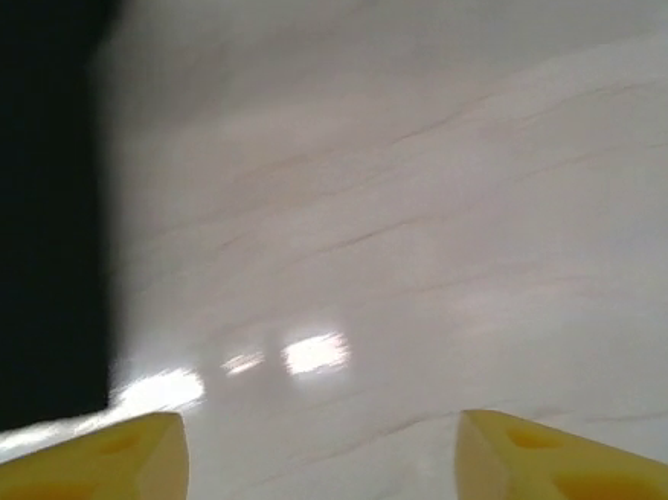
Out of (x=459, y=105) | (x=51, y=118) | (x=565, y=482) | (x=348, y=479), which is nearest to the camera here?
(x=565, y=482)

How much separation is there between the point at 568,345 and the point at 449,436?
0.049 meters

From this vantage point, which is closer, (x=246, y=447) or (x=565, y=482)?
(x=565, y=482)

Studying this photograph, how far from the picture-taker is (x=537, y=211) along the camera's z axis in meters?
0.180

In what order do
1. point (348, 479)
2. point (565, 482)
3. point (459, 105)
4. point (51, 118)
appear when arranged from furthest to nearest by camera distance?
point (348, 479) > point (459, 105) > point (51, 118) > point (565, 482)

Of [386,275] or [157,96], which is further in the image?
[386,275]

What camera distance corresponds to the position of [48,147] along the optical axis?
0.439ft

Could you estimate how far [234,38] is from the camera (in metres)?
0.142

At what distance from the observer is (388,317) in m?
0.178

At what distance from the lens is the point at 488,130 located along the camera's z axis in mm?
168

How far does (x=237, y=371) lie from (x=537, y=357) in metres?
0.097

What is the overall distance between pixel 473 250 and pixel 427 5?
7.1 cm

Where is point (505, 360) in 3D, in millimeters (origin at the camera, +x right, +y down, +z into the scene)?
(54, 35, 194)

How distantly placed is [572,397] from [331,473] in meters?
0.085

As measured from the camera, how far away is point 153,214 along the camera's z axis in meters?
0.151

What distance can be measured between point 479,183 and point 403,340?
52 millimetres

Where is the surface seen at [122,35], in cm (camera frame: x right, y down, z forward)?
(-4.9, -5.0, 13.5)

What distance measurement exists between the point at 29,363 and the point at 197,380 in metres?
0.044

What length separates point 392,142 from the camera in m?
0.162

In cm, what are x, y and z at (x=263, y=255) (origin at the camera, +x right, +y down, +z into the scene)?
(-1.9, 0.1, 16.2)

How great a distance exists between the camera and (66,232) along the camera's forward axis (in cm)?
14.0

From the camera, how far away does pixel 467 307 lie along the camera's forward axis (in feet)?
0.605

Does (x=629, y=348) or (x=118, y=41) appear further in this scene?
(x=629, y=348)
